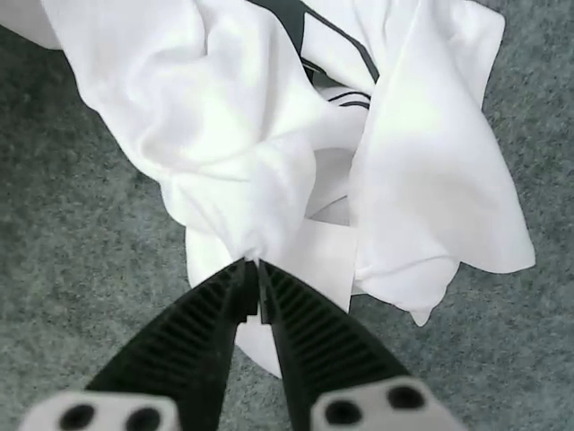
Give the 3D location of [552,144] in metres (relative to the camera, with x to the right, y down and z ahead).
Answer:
(0.126, -0.031, 0.190)

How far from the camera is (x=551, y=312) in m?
0.222

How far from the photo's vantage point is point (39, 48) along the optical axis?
171 mm

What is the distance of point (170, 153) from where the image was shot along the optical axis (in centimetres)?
15.6

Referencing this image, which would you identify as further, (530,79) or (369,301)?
(369,301)

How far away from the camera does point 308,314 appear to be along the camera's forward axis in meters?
0.104

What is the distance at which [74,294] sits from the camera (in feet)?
0.683

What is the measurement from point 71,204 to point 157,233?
0.042m

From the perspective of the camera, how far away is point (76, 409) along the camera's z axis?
73mm

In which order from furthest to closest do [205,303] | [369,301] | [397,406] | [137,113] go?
1. [369,301]
2. [137,113]
3. [205,303]
4. [397,406]

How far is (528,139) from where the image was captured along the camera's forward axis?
189 millimetres

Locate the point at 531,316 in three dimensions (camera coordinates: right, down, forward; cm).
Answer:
(13.5, 5.7, 22.2)

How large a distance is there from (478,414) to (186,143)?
231 mm

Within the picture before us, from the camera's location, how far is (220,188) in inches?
5.93

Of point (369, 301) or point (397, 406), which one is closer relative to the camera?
point (397, 406)

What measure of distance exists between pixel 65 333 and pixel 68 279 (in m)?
0.033

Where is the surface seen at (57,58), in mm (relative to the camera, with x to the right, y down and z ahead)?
(-95, -64, 173)

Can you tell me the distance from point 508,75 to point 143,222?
0.586 feet

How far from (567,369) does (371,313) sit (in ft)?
0.413

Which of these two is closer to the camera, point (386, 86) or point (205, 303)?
point (205, 303)

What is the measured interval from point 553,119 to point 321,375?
172mm

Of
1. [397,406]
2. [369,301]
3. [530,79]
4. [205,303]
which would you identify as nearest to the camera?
[397,406]

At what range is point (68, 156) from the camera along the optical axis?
18.6 centimetres
